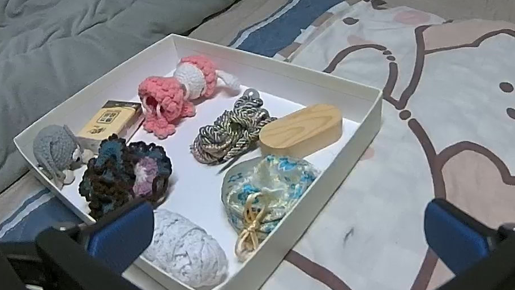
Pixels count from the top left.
> Is the strip of image to the left of the grey toy at pixel (55, 145) wider than the strip to its right?
No
> If a robot sorting these two by position mixed up its rule and ordered them left-to-right instead of right-to-left, which comes first, the wooden block at pixel (307, 130) or the pink doll at pixel (165, 99)?
The pink doll
> If the wrist rolled 180 degrees so the camera is upside down, would the pink doll at pixel (165, 99) show up to the right or left of the wooden block at pixel (307, 130)?
Right
